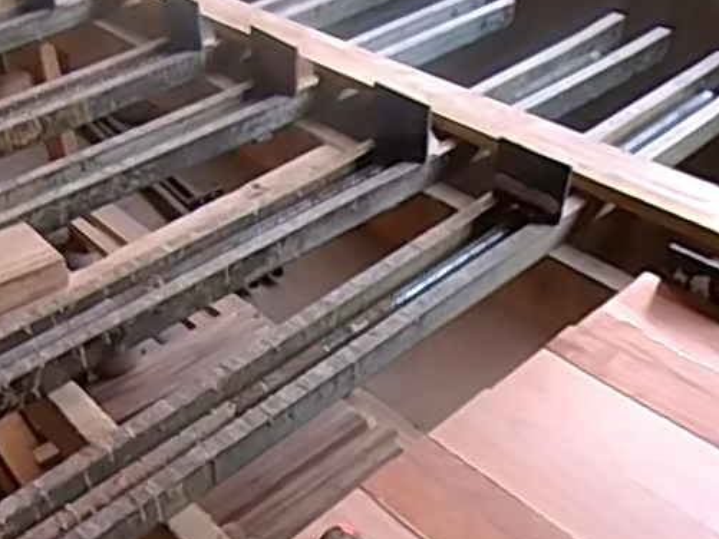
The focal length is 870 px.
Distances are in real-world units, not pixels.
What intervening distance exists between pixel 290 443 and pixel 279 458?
0.033 m

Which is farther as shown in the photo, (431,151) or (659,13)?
(659,13)

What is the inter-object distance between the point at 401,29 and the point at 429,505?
109.5cm

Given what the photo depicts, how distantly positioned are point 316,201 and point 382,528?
58.2 cm

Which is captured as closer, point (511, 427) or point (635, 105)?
point (511, 427)

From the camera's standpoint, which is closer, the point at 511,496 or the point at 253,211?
the point at 511,496

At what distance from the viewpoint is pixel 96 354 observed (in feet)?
3.396

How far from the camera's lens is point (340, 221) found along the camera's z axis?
123.8cm

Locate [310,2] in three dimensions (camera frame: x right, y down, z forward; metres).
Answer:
(-0.102, -0.518, 1.770)

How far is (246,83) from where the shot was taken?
1513 millimetres

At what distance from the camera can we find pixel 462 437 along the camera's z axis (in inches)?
32.70

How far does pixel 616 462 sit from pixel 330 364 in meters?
0.319

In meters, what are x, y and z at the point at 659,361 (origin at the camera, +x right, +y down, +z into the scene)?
(0.294, 0.095, 0.915)

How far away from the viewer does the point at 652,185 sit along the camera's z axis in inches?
46.79

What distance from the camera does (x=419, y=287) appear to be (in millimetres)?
1097

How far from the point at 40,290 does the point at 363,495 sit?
597 mm

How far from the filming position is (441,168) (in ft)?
4.361

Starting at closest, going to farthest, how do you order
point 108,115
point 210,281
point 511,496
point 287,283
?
1. point 511,496
2. point 210,281
3. point 108,115
4. point 287,283

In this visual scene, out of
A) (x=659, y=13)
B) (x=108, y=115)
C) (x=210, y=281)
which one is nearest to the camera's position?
(x=210, y=281)

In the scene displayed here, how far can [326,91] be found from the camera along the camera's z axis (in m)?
1.530

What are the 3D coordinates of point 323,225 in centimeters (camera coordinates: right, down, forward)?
(-5.2, -5.9, 121.6)

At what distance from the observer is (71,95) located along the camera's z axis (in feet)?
5.009

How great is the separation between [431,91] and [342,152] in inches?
6.68
